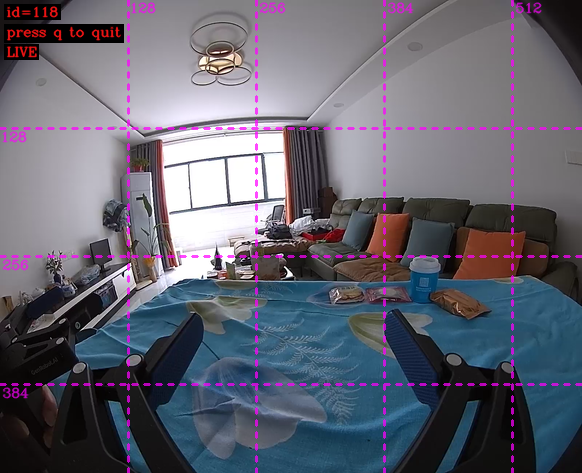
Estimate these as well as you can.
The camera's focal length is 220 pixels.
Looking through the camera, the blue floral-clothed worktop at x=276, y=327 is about 0.33 m away.
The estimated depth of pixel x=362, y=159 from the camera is 2.66 m.
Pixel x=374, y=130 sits 2.29 m from the camera.
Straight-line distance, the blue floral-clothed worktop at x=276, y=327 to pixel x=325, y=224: 2.78 m.
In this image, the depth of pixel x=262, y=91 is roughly 2.25 m.
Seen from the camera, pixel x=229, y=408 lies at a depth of 0.17 m.
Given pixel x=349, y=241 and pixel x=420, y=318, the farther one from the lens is pixel x=349, y=241.
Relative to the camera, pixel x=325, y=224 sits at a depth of 3.02 m.
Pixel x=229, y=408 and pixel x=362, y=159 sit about 3.00 m from each other.
